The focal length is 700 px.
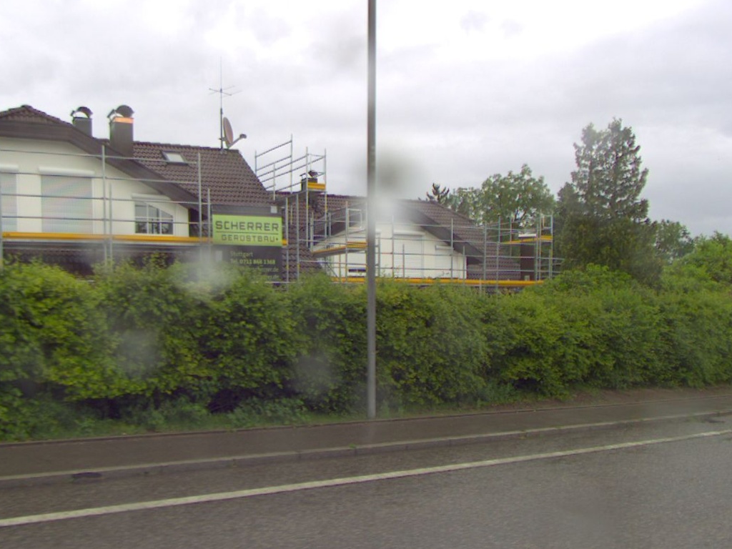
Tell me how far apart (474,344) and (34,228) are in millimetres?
11663

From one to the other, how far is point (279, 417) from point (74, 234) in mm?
8308

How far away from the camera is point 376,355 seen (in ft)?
44.0

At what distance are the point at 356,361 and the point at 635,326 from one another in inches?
370

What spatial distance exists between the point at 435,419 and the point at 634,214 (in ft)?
43.5

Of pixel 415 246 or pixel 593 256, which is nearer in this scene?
pixel 593 256

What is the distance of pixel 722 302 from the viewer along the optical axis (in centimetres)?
2302

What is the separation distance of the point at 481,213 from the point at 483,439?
51504mm

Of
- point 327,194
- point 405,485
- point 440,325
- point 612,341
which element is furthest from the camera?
point 327,194

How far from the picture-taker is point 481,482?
779 cm

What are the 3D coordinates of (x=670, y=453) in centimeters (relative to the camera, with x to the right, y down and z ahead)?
(430, 249, 1074)

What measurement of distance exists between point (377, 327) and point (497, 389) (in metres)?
3.64

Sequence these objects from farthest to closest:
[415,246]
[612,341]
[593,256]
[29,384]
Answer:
[415,246]
[593,256]
[612,341]
[29,384]

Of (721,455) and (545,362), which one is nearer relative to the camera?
(721,455)

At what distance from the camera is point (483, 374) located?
1585cm

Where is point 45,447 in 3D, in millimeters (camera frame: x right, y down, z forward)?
(-4283, 2220, 8771)

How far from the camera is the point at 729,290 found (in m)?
27.0

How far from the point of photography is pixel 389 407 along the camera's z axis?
514 inches

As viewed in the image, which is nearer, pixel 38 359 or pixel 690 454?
pixel 38 359

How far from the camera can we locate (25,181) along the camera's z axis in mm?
17727

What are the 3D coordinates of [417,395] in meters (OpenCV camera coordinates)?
(0.98, 2.28, 13.88)

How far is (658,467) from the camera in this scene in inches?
374

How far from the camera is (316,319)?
479 inches
